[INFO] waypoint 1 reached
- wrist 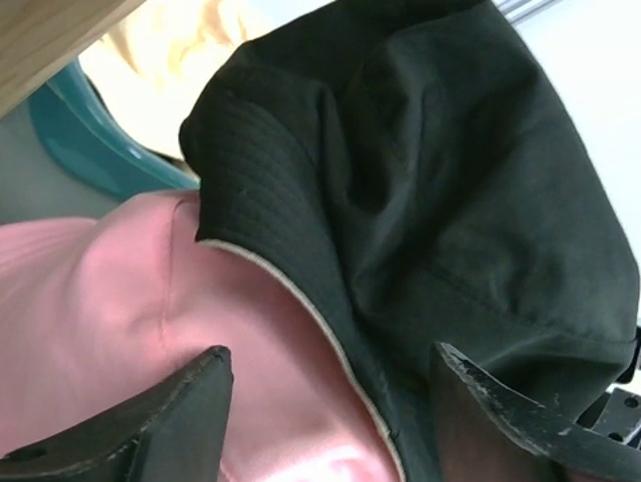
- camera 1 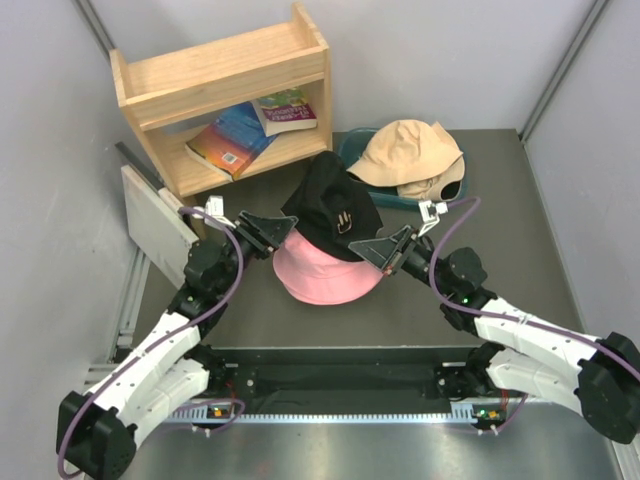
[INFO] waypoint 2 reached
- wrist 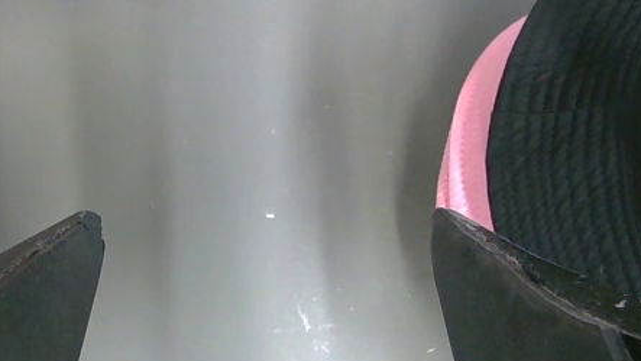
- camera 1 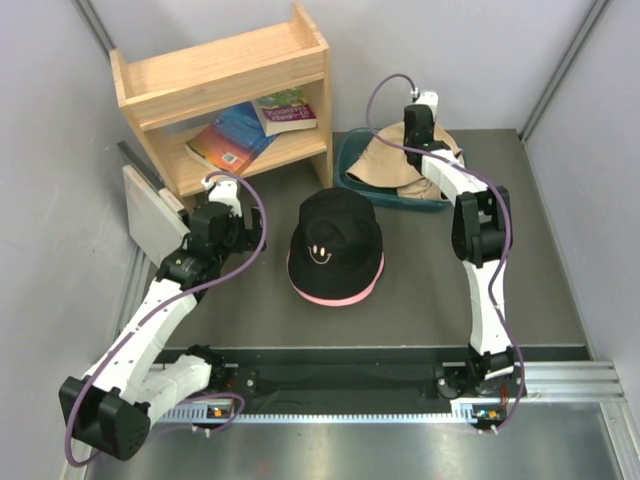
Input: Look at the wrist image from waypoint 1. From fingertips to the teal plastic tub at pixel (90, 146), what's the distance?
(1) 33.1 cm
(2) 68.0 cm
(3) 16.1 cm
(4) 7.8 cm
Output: (1) 33.1 cm
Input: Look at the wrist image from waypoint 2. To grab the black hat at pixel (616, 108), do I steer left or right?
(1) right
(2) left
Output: (1) right
